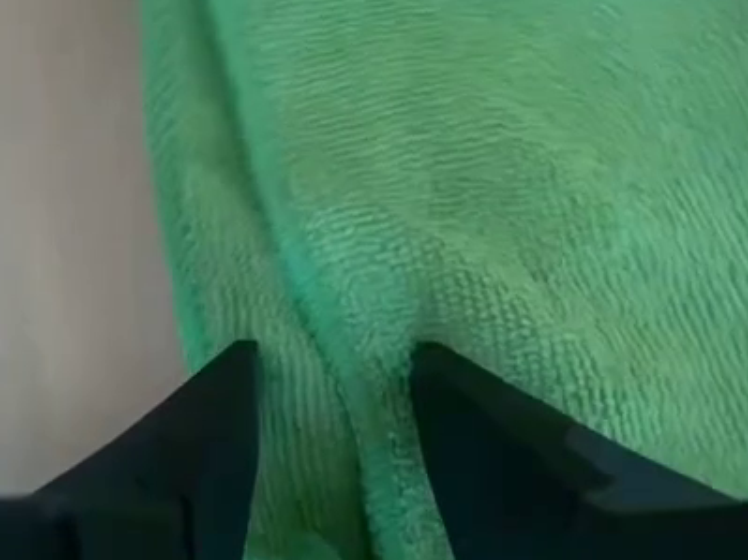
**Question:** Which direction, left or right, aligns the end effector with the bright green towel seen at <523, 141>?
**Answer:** right

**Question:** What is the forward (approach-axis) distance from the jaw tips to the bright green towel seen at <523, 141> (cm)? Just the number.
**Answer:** 2.0

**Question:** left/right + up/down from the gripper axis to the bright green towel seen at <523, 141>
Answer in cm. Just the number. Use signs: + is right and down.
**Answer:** 3.4, -3.9

